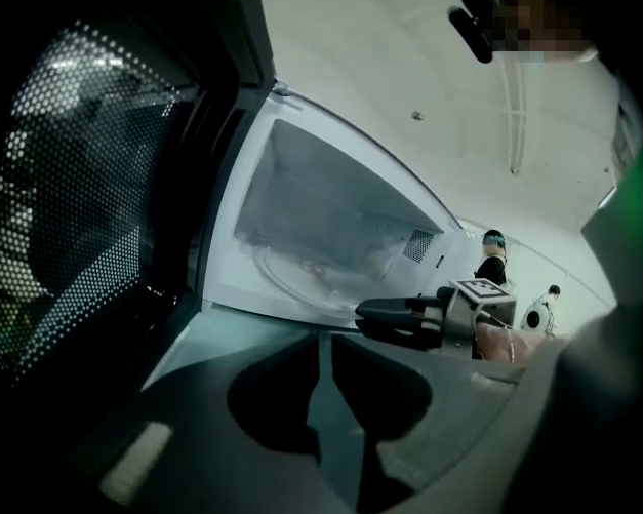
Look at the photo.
3D distance between point (277, 216) and the plate at (304, 276) = 202 mm.
the plate at (304, 276) range from camera = 263 mm.
foreground pick, point (258, 147) vs point (347, 207) = Point (258, 147).
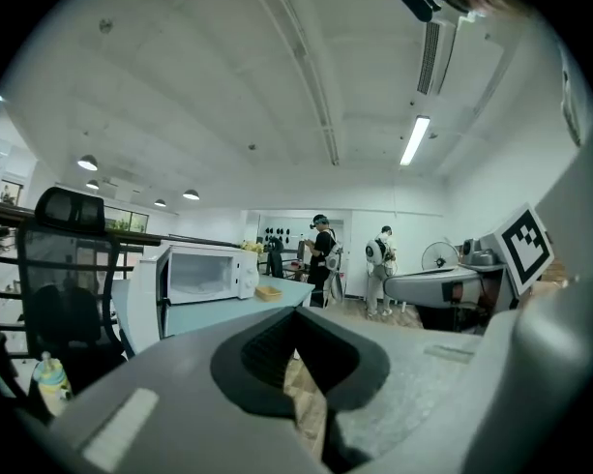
3D distance between the open microwave at (199, 273) and point (409, 180) = 4300 mm.
the open microwave at (199, 273) range from camera = 740 mm.
foreground pick, point (298, 103) vs point (258, 142) = Point (298, 103).
